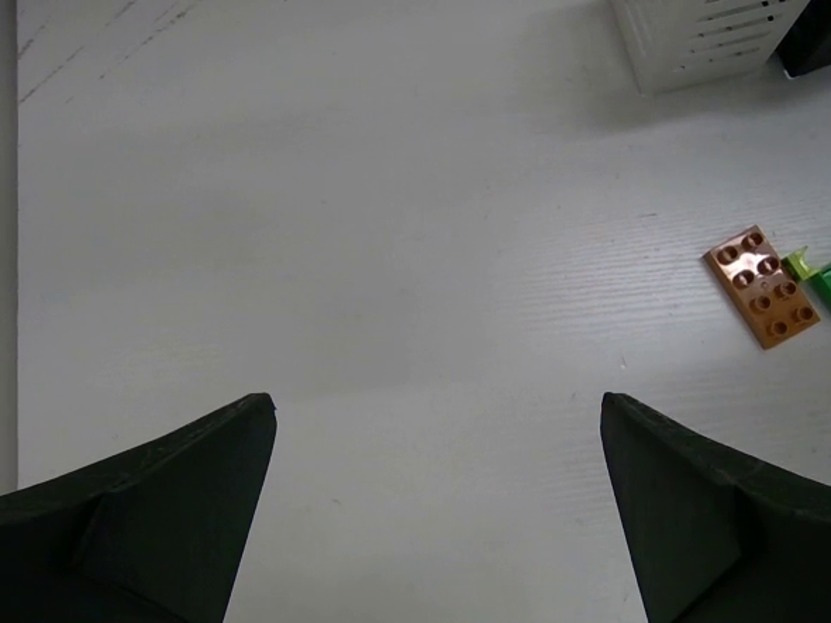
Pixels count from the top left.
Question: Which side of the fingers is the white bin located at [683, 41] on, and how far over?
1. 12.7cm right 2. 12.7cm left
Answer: 1.

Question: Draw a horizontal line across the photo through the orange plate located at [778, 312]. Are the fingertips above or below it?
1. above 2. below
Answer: 2.

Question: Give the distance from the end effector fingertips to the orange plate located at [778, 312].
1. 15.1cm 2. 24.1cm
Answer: 2.

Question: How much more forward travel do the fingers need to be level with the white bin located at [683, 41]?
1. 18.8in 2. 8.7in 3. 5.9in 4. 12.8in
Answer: 2.

